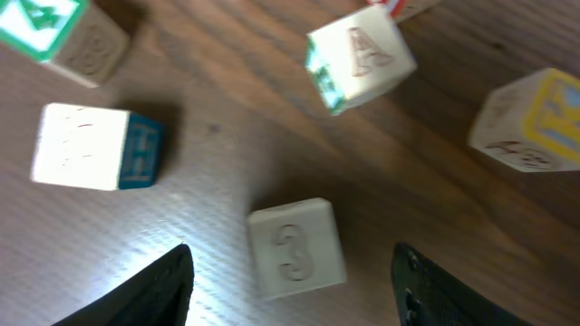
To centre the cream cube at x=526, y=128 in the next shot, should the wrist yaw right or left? Right.
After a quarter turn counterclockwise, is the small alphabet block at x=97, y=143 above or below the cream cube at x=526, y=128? Below.
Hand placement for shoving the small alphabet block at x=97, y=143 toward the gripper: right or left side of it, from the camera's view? Left.
